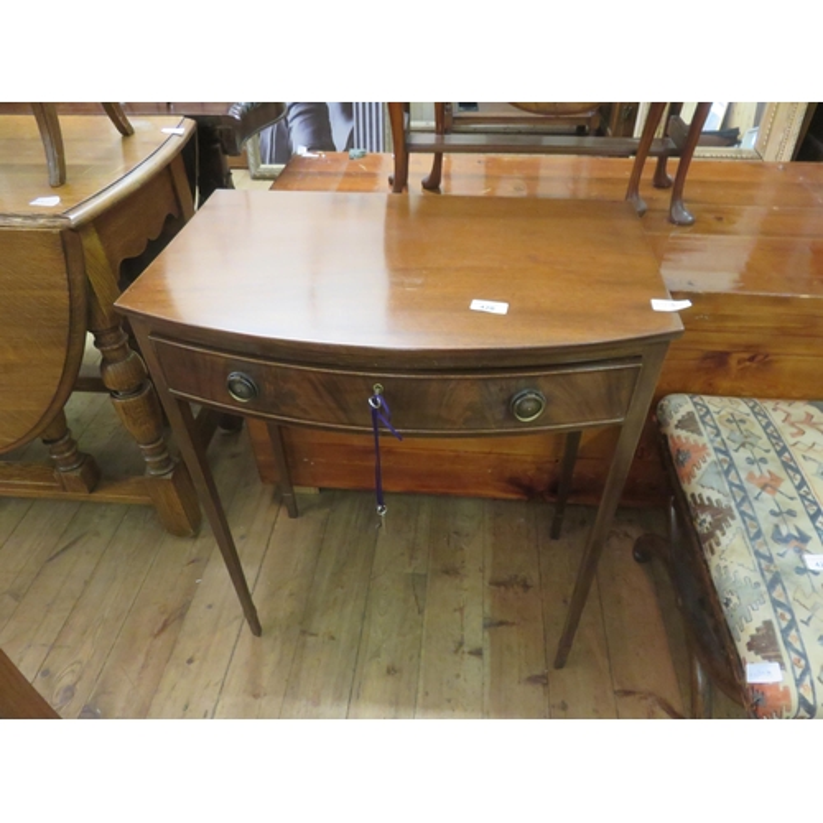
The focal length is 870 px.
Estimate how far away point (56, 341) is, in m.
1.42
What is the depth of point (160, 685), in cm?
156.4
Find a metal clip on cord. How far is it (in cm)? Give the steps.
Pixel: (376, 427)
Opposite edges: (379, 384), (379, 527)
Apparent span = 527 - 384 = 143 px
True span: about 18.9 cm
Depth = focal length * true span / apparent span = 870 * 18.9 / 143 = 115.0 cm
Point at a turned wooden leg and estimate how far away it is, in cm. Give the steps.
Pixel: (137, 397)
Opposite edges: (81, 229), (183, 535)
Apparent span = sqrt((183 - 81)^2 + (535 - 229)^2) = 323 px
True span: about 58.6 cm
Depth = focal length * true span / apparent span = 870 * 58.6 / 323 = 157.8 cm
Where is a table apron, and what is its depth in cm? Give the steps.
Pixel: (404, 392)
Opposite edges: (167, 382), (627, 402)
Apparent span = sqrt((627 - 167)^2 + (402 - 382)^2) = 460 px
True span: about 60.8 cm
Depth = focal length * true span / apparent span = 870 * 60.8 / 460 = 115.0 cm
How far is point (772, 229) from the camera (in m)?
1.58
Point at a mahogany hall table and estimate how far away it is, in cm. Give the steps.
Pixel: (409, 325)
Opposite edges: (117, 305), (675, 334)
Apparent span = sqrt((675 - 117)^2 + (334 - 305)^2) = 559 px
True span: about 74.7 cm
Depth = focal length * true span / apparent span = 870 * 74.7 / 559 = 116.3 cm
